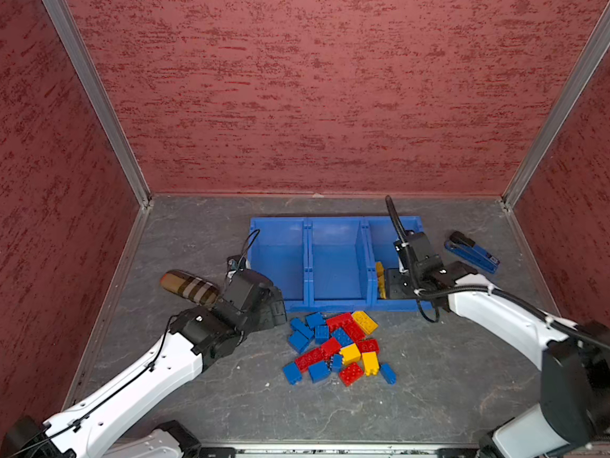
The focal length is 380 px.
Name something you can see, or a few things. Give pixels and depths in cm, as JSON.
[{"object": "long red lego", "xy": [347, 322], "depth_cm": 94.0}, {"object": "long red lego brick", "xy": [333, 346], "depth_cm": 88.9}, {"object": "blue black stapler", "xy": [461, 245], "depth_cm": 107.6}, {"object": "blue lego brick", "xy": [291, 371], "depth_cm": 88.2}, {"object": "red lego brick", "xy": [349, 375], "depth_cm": 86.4}, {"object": "plaid glasses case", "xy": [183, 284], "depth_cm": 99.0}]
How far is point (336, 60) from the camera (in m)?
0.912
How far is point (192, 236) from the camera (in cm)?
114.2
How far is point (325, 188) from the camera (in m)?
1.252
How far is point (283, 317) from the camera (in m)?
0.739
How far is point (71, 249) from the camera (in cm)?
90.2
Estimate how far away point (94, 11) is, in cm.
84.5
